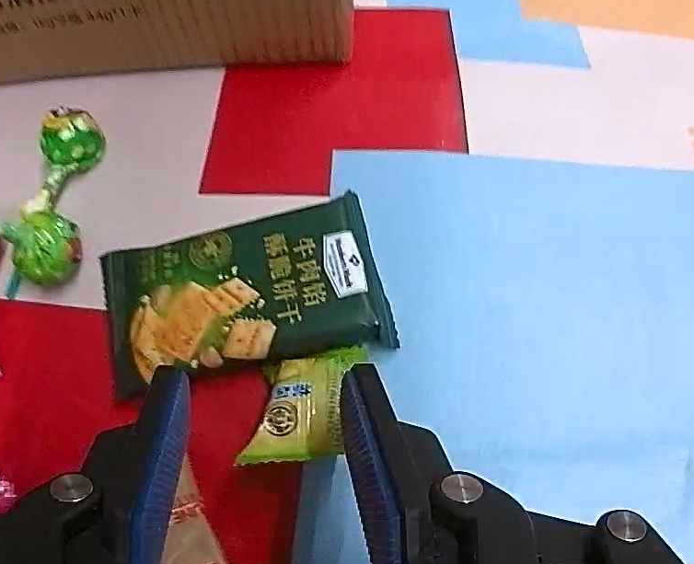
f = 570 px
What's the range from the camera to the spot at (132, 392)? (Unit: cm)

16.0 cm

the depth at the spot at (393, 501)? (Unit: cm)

8.2 cm

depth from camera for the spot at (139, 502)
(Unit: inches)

2.9 in

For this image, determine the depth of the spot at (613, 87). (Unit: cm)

21.0 cm

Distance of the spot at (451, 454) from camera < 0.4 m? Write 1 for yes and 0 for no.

1

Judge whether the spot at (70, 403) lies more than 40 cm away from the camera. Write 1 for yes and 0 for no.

0

